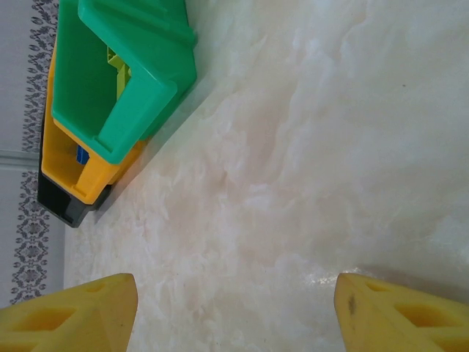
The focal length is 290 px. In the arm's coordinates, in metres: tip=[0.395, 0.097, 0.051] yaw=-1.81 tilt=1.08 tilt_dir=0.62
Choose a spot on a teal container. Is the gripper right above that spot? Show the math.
Teal container: pixel (149, 32)
Going straight down, the gripper lands at: (316, 275)
Error right in the image ≈ -0.092 m
Error up in the image ≈ 0.145 m
Image right, in the arm's axes = (cos(yaw), sin(yaw)) = (cos(-1.81), sin(-1.81)) = (-0.237, -0.972)
Image up, in the arm's axes = (-sin(yaw), cos(yaw)) = (0.972, -0.237)
Move = error right × image right + error up × image up = -0.092 × (-0.237, -0.972) + 0.145 × (0.972, -0.237) = (0.163, 0.055) m
Target = tip + move = (0.395, 0.097) + (0.163, 0.055) = (0.558, 0.152) m
Distance to move = √(0.163² + 0.055²) = 0.172 m
Lined up (within 0.02 m)? 0.172 ≥ 0.02, so no
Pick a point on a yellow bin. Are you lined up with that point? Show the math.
Yellow bin: pixel (83, 181)
Going straight down, the gripper lands at: (316, 275)
Error right in the image ≈ -0.274 m
Error up in the image ≈ 0.069 m
Image right, in the arm's axes = (cos(yaw), sin(yaw)) = (cos(-1.81), sin(-1.81)) = (-0.237, -0.972)
Image up, in the arm's axes = (-sin(yaw), cos(yaw)) = (0.972, -0.237)
Move = error right × image right + error up × image up = -0.274 × (-0.237, -0.972) + 0.069 × (0.972, -0.237) = (0.132, 0.250) m
Target = tip + move = (0.395, 0.097) + (0.132, 0.250) = (0.527, 0.347) m
Distance to move = √(0.132² + 0.250²) = 0.283 m
Lined up (within 0.02 m)? 0.283 ≥ 0.02, so no
